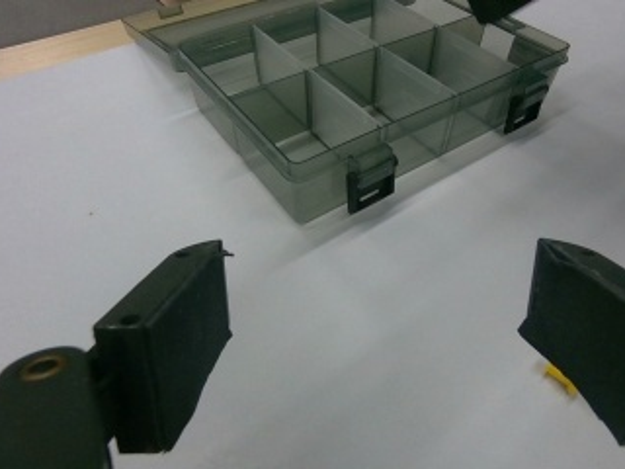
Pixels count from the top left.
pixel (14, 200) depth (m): 0.232
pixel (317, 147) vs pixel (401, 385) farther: pixel (317, 147)
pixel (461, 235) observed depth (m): 0.208
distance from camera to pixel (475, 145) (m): 0.252
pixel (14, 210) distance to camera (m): 0.228
